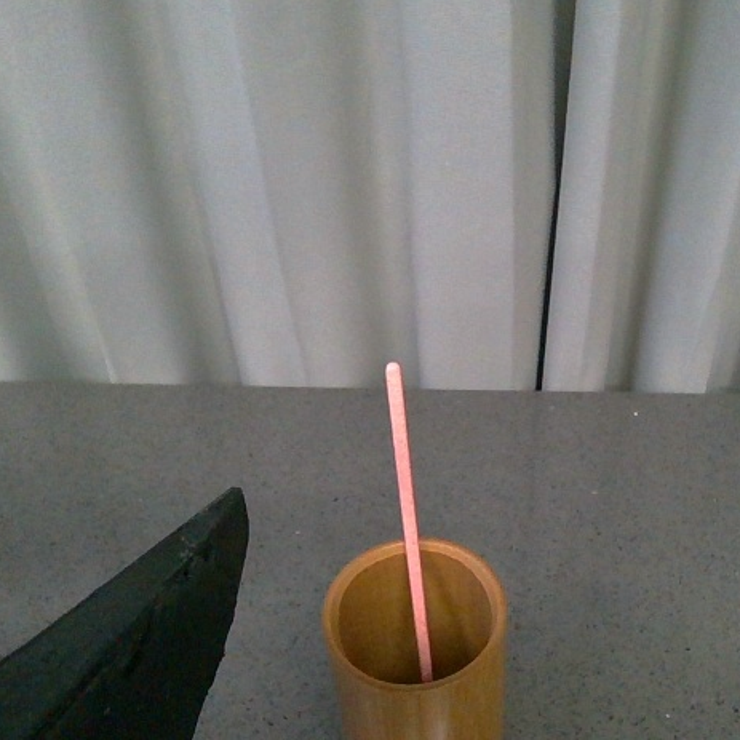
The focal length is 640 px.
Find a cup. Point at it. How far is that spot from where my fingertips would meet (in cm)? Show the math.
Where the fingertips would meet: at (494, 507), depth ≈ 10.0 cm
Cup: at (385, 700), depth ≈ 24.9 cm
Forward = object depth − fingertip depth = 24.9 − 10.0 = 14.9 cm
Right of the fingertips ≈ -3.1 cm
Down from the fingertips ≈ 11.0 cm
Total distance = √(forward² + right² + down²) = √(14.9² + (-3.1)² + 11.0²) = 18.8 cm
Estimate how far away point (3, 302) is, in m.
0.679
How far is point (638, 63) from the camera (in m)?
0.518
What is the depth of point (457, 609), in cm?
32.0
